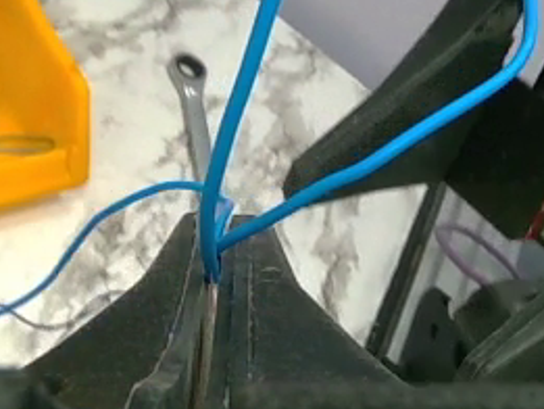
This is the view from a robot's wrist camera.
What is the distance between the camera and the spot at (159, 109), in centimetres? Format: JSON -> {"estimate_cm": 64.7}
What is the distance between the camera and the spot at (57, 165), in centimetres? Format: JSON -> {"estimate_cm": 52.0}
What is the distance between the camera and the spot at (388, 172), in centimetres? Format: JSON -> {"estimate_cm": 27.9}
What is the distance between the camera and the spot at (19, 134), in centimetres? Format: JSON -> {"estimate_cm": 55.9}
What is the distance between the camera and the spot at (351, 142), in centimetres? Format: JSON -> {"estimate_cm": 25.4}
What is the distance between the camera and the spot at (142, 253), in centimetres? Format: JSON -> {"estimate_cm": 57.1}
